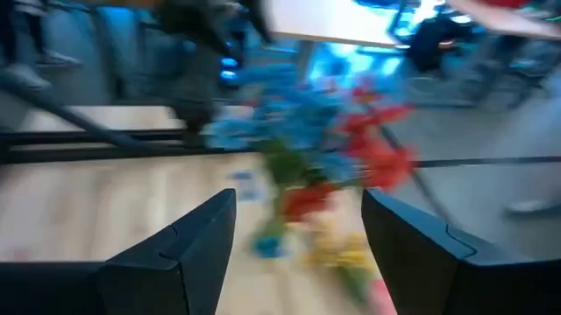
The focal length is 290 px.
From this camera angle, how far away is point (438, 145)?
92.97 inches

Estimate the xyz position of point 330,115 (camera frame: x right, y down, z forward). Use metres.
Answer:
(0.049, -0.038, 0.271)

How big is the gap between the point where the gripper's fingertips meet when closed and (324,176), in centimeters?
16.8

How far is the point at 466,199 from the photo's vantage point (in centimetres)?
196.4

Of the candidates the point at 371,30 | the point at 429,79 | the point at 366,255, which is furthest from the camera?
the point at 429,79

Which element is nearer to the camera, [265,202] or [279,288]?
[279,288]

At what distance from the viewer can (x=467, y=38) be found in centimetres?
279.3

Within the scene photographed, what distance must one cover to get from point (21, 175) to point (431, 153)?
2438 millimetres

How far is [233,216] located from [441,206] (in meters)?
2.121

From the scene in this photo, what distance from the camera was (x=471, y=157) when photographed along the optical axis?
231.1cm

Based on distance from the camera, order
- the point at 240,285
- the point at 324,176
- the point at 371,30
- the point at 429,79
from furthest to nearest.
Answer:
the point at 429,79, the point at 371,30, the point at 240,285, the point at 324,176

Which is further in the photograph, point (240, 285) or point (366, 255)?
point (366, 255)

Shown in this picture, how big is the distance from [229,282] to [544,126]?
3784 mm

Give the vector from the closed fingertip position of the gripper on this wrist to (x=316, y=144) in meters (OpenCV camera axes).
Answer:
(0.026, -0.029, 0.167)

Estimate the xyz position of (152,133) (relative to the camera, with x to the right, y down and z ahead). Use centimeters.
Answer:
(-29.1, -5.1, 65.2)

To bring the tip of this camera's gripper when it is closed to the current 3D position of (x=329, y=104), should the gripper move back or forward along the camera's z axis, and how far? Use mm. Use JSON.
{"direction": "forward", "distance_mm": 162}

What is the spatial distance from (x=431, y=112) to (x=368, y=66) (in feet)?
2.809

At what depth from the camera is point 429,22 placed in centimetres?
301.5

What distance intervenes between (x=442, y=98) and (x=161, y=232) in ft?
10.961

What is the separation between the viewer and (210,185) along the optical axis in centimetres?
60.4

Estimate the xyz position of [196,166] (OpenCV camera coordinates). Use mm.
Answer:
(-182, 24, 633)

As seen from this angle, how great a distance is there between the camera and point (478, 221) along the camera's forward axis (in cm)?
183.9

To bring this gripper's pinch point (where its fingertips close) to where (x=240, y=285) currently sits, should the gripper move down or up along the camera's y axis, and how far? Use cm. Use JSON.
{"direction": "down", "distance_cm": 19.6}

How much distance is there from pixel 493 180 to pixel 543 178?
517 mm

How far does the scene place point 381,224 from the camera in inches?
3.55

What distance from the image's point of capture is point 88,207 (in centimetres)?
51.7

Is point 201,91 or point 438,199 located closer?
point 201,91
